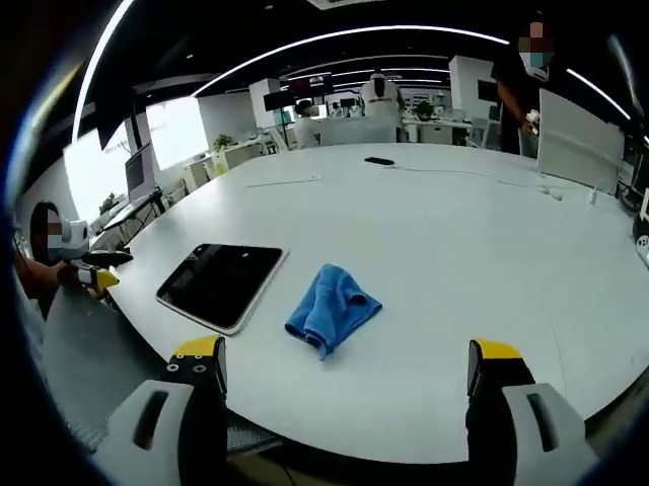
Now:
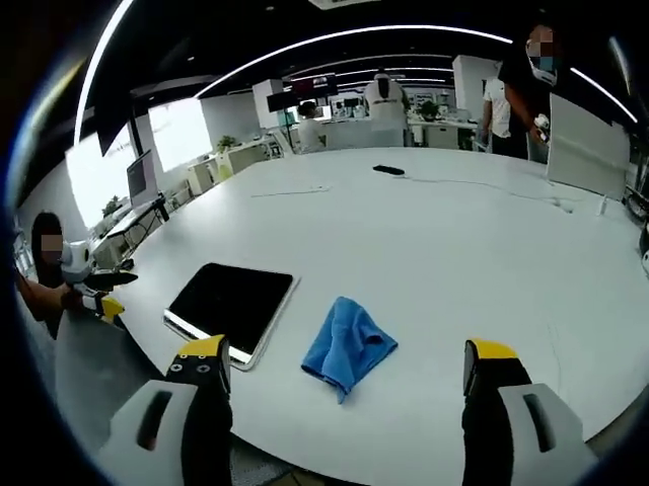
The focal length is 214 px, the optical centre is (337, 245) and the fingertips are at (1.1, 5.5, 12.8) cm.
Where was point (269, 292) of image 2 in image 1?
[258, 264]
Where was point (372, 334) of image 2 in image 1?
[355, 294]
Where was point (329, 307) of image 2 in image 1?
[315, 274]
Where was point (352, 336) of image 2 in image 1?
[336, 297]
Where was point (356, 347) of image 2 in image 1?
[339, 307]
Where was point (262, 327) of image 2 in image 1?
[249, 295]
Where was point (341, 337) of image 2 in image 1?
[324, 298]
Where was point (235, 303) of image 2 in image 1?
[225, 276]
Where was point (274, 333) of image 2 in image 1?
[261, 300]
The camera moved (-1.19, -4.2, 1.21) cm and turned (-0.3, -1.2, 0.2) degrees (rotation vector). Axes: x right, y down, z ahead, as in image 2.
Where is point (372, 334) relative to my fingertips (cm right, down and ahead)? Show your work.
Match in image 1: (355, 294)
Lens distortion: too large to triangulate
Estimated depth: about 21.0 cm
Right of the camera: about 3.8 cm
Down from the camera: about 9.4 cm
From the fingertips = (right, down, depth) - fingertips = (3.8, 9.4, 21.0) - (1.1, 5.5, 12.8) = (2.7, 3.9, 8.2) cm
Would the fingertips close on that exact spot? no
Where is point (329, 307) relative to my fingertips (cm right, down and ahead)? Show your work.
Match in image 1: (315, 274)
Lens distortion: small
Without the rotation = (315, 274) rotated by (0.3, 1.2, -0.2) degrees = (320, 273)
Parallax in y = 273 - 307 = -34 px
Pixels from centre = 273 - 245 = 28 px
Depth = (focal length * move down - pixels from centre * move ahead) / parallax = (214 * (-4.2) - 28 * 1.21) / (-34) = (-898.8 - 33.88) / (-34) = -932.68 / (-34) = 27.4 cm
Right of the camera: about -1.1 cm
Down from the camera: about 8.1 cm
From the fingertips = (right, down, depth) - fingertips = (-1.1, 8.1, 27.4) - (1.1, 5.5, 12.8) = (-2.2, 2.6, 14.6) cm
Would the fingertips close on that exact spot? no
